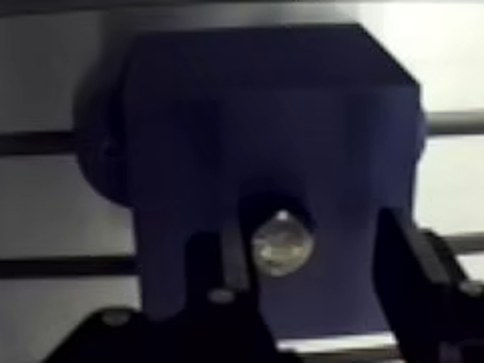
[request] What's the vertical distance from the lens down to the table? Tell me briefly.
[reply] It's 247 mm up.
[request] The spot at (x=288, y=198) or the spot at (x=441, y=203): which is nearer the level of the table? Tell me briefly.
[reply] It's the spot at (x=441, y=203).
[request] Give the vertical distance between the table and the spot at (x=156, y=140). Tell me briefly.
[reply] Its height is 73 mm.
